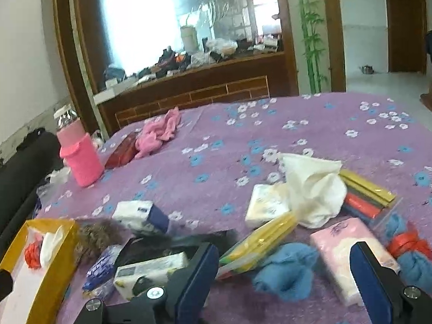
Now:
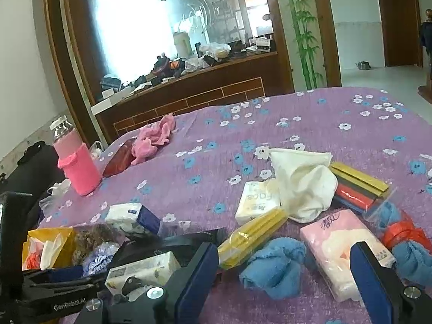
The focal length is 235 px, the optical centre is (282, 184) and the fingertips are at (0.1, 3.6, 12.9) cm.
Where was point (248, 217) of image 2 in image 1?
[259, 221]
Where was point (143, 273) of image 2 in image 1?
[155, 273]
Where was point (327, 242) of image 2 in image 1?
[337, 249]
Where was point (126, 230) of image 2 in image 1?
[134, 227]
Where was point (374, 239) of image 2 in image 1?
[381, 248]
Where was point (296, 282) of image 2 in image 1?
[308, 287]
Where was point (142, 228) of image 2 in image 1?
[152, 227]
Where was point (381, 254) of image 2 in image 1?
[388, 263]
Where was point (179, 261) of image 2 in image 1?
[189, 262]
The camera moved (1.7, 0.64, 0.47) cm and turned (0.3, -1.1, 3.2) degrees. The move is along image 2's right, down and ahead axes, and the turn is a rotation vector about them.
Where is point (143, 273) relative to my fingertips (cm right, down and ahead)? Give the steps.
In image 1: (155, 273)
Lens distortion: too large to triangulate
Estimated depth ≈ 15.3 cm
Right of the camera ≈ -11.1 cm
Down from the camera ≈ 7.1 cm
Offset = (right, down, depth) - fingertips = (-11.1, 7.1, 15.3) - (0.1, 3.6, 12.9) = (-11.2, 3.5, 2.4) cm
Between the fingers? no
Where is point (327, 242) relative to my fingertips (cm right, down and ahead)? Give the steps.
In image 1: (337, 249)
Lens distortion: too large to triangulate
Estimated depth ≈ 18.8 cm
Right of the camera ≈ 3.7 cm
Down from the camera ≈ 4.8 cm
Offset = (right, down, depth) - fingertips = (3.7, 4.8, 18.8) - (0.1, 3.6, 12.9) = (3.6, 1.2, 5.9) cm
Between the fingers? no
